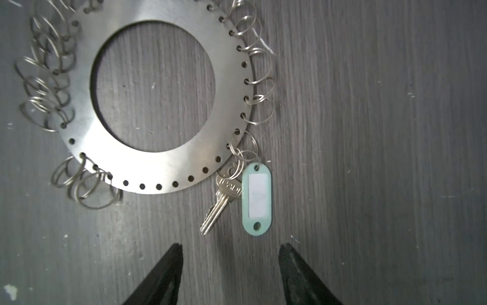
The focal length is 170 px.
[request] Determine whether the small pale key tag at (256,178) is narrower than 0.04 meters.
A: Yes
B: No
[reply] A
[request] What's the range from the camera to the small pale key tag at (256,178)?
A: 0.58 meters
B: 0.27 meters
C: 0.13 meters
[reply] C
